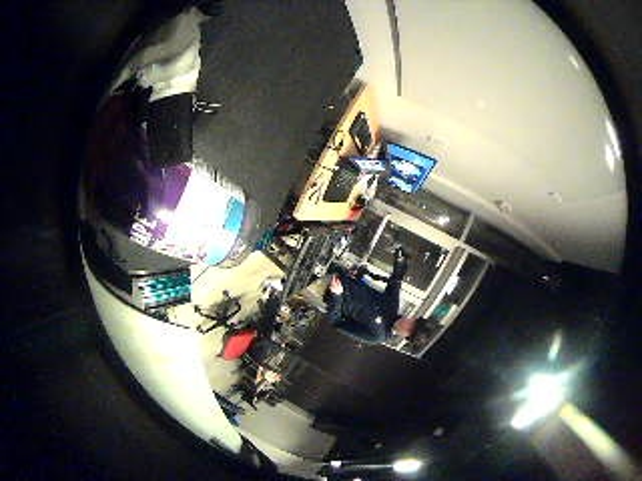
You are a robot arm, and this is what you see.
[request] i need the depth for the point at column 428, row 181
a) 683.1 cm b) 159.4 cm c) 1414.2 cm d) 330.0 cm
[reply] b)
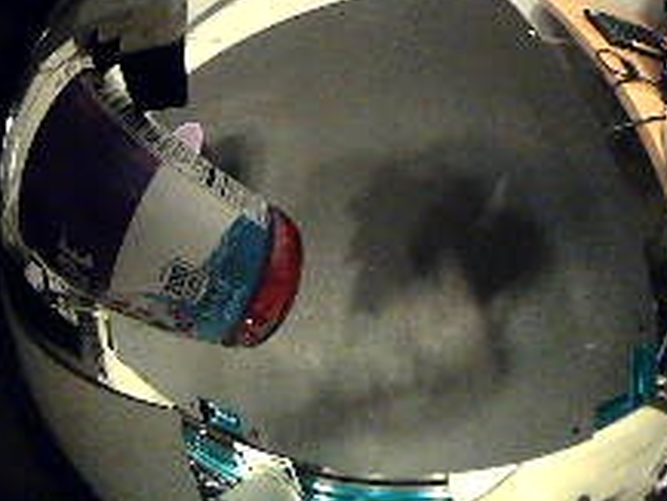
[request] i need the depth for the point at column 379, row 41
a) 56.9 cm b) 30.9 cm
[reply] b)
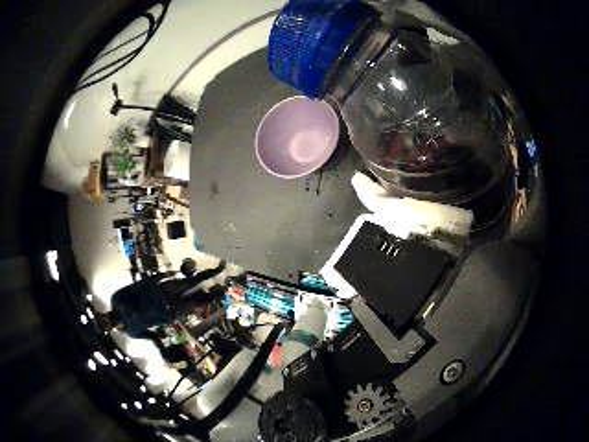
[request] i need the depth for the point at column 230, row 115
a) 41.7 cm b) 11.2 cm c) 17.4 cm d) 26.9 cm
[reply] a)
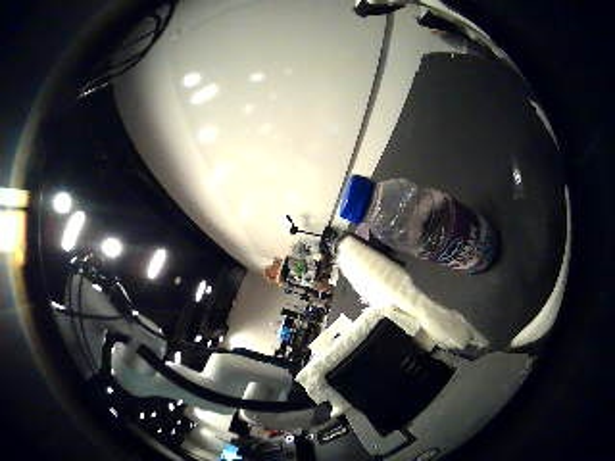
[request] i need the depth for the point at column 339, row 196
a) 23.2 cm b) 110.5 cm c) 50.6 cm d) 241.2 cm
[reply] b)
